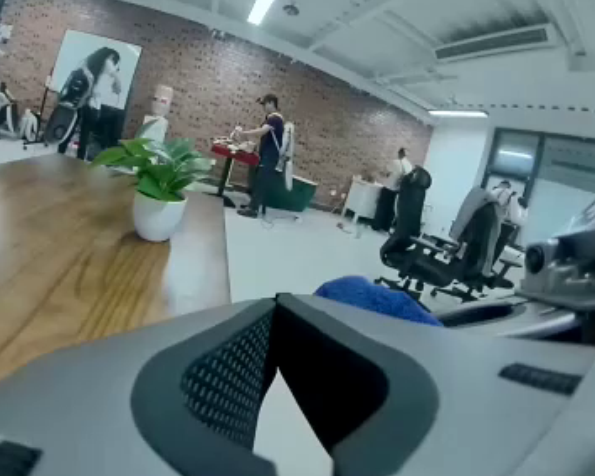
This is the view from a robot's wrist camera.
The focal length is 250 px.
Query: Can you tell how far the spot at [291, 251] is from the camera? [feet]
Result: 8.3
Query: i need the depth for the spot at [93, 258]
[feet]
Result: 1.0
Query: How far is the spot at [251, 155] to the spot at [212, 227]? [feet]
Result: 8.3
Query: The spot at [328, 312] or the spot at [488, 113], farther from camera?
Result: spot at [488, 113]
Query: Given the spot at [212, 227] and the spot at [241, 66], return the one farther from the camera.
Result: spot at [241, 66]
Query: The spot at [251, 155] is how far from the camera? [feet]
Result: 9.6
